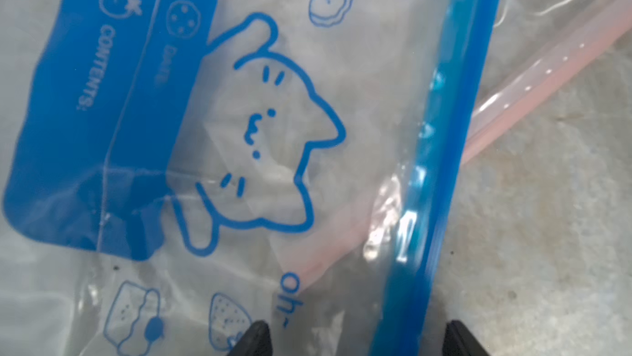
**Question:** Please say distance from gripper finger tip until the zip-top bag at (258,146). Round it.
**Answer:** 6 cm.

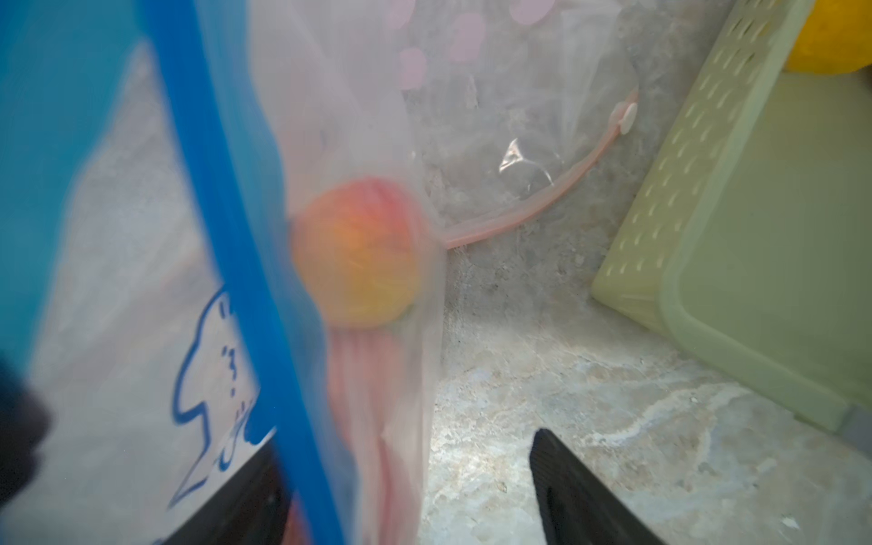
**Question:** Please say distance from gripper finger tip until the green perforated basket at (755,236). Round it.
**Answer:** 23 cm.

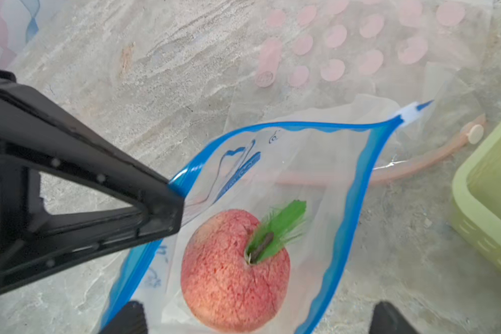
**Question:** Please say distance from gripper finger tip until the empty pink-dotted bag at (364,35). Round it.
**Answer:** 32 cm.

